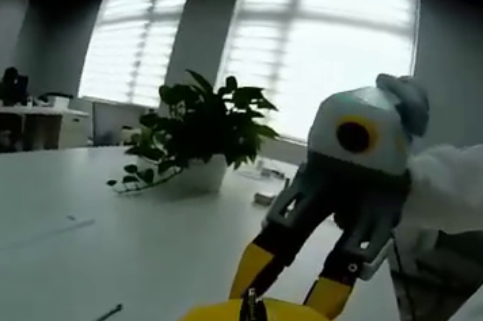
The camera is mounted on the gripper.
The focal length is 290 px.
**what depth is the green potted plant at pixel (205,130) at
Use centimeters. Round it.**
81 cm

